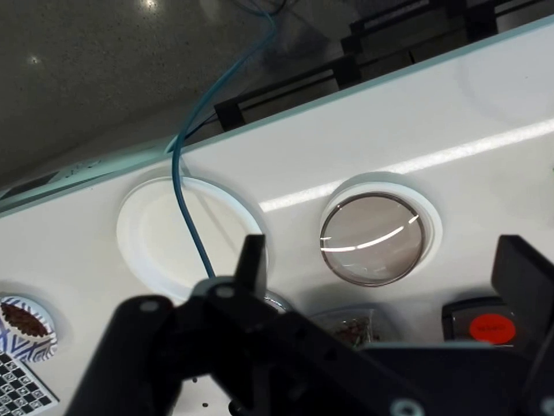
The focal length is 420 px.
**Question:** i need the depth for the spot at pixel x=537, y=69
**Answer:** 414 millimeters

**Question:** The spot at pixel x=34, y=277 to the spot at pixel x=283, y=160, how far?
**Answer:** 485 millimeters

**Question:** What's the camera depth reading for the spot at pixel x=370, y=157?
**Answer:** 496 millimeters

**Question:** What's the depth to the spot at pixel x=283, y=160?
**Answer:** 523 millimeters

**Question:** Estimate how far from the lens the spot at pixel x=380, y=123 is.
**Answer:** 475 millimeters

**Question:** In the actual world, the spot at pixel x=511, y=162 is how far from the spot at pixel x=457, y=192?
**Answer:** 66 millimeters

**Question:** Give the depth of the spot at pixel x=34, y=277 relative to the camera.
**Answer:** 720 millimeters

**Question:** At what distance from the camera does the spot at pixel x=511, y=162 appear?
**Answer:** 463 millimeters

